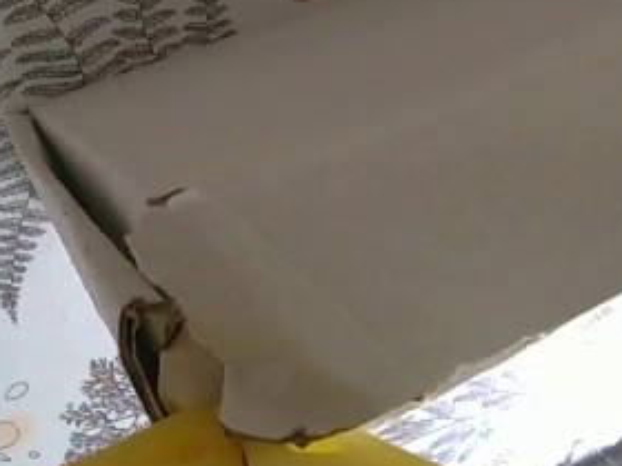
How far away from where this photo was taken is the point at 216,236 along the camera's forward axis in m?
0.102

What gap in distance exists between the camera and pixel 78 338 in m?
0.233

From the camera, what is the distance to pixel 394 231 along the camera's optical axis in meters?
0.104

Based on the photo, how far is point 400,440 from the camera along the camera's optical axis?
0.305 metres

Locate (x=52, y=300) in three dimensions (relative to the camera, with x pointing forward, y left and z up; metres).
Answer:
(0.225, 0.068, -0.018)

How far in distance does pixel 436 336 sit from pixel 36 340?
159mm

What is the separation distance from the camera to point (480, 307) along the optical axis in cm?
9.8

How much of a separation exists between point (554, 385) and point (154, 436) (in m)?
0.268

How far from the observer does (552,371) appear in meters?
0.326

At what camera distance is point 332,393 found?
9.0cm

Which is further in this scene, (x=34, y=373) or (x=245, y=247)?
(x=34, y=373)

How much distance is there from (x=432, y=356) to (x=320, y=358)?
0.012 m

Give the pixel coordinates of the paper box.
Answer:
(447,171)

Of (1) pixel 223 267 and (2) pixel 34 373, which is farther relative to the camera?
(2) pixel 34 373

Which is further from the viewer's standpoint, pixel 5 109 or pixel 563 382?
pixel 563 382

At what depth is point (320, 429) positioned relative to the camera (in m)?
0.087

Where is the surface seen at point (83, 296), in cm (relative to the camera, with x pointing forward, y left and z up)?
(22.8, 6.0, -1.7)
